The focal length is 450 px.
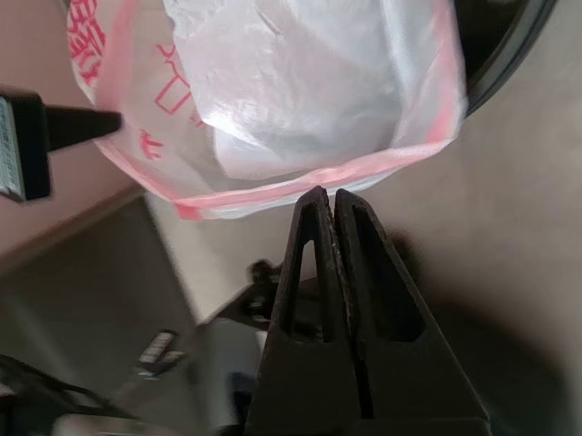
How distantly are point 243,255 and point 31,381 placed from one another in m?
0.41

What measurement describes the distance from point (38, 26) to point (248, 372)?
0.63m

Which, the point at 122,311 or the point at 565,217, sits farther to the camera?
the point at 122,311

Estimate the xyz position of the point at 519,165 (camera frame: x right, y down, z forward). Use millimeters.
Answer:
(249, -57, 487)

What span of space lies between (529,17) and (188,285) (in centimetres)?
91.7

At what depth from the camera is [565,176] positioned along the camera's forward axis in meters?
0.47

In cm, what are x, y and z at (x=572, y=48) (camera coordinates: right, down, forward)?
(26.0, -15.6, 40.9)

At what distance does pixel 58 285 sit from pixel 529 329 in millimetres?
781

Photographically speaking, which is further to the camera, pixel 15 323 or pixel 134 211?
pixel 134 211

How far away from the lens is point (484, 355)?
22.64 inches

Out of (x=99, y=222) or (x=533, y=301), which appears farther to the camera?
(x=99, y=222)

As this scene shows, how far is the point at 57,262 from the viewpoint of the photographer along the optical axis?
2.685 ft

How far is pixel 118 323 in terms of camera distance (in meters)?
0.93

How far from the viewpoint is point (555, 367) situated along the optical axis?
0.58m

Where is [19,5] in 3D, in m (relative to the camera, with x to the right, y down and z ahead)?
(-0.418, -0.328, 0.693)

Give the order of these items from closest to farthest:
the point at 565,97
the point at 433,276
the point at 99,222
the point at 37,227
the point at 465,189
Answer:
the point at 565,97 → the point at 465,189 → the point at 433,276 → the point at 37,227 → the point at 99,222

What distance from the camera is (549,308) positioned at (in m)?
0.55

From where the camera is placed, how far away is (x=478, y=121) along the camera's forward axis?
0.49 m

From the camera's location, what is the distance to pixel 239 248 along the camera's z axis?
851 millimetres

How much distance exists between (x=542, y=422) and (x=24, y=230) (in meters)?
0.80

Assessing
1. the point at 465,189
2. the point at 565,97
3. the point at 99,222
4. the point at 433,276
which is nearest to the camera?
the point at 565,97

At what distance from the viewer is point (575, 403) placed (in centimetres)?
58.6

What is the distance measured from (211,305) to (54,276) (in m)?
0.33
